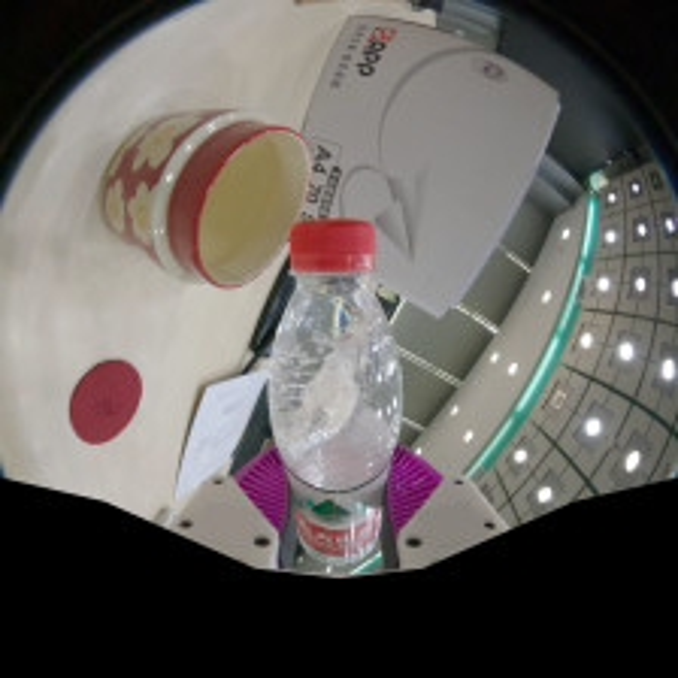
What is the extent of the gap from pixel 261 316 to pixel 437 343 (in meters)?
4.961

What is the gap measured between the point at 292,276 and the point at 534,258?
17.335 ft

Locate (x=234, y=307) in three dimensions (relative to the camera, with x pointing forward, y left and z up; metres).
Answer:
(0.302, 0.129, 0.037)

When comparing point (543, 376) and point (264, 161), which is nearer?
point (264, 161)

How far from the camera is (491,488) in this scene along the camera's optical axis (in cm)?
227.0

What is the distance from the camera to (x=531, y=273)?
3.905 meters

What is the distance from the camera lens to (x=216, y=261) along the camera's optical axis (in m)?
0.099

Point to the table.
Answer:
(77, 304)

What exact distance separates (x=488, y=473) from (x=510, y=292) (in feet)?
10.964

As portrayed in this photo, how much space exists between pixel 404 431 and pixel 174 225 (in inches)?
245.10

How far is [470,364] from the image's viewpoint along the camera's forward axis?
191.77 inches

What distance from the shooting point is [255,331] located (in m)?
0.397

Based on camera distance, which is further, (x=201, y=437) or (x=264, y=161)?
(x=201, y=437)

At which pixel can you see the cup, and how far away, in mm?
(207, 192), 68 mm

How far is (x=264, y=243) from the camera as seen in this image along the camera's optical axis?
0.435ft

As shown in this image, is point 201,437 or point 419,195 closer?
point 419,195

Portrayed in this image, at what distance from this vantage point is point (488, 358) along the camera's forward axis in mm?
4273

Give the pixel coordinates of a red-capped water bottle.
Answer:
(334, 379)

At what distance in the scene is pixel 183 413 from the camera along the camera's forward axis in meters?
0.290

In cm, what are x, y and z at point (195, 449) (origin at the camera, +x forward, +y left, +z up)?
(35.5, 23.7, -18.2)
